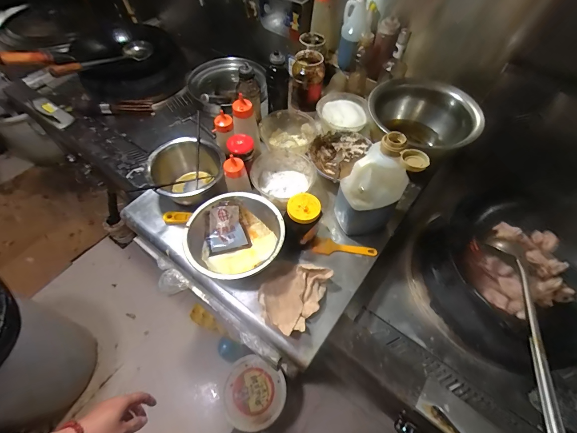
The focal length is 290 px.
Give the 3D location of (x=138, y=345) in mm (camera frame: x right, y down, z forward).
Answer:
(-706, 609, 1368)

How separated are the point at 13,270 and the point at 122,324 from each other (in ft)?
2.569

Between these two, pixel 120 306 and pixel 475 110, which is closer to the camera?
pixel 475 110

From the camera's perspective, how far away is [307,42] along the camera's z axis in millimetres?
963

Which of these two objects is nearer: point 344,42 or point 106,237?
point 344,42

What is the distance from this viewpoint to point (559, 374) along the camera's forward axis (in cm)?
63.4

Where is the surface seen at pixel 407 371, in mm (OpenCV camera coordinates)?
(250, 324, 606)

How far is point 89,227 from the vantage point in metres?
1.725

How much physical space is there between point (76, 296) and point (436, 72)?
76.07 inches

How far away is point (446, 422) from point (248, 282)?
18.93 inches

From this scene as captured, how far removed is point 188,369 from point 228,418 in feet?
1.352

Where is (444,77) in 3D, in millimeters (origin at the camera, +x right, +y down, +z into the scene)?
(549, -491, 1021)

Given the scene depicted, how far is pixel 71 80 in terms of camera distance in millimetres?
1244

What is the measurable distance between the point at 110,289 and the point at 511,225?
5.778ft

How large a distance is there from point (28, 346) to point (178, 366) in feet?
2.157

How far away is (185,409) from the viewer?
50.36 inches

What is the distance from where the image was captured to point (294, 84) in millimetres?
934

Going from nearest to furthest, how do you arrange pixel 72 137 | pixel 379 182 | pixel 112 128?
1. pixel 379 182
2. pixel 72 137
3. pixel 112 128

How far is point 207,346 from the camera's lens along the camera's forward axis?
4.533 feet

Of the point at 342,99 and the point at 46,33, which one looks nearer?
the point at 342,99

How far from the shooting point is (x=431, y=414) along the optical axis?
57.1 centimetres

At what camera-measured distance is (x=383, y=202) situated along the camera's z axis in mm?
620

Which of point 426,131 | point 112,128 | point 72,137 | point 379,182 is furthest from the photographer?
point 112,128
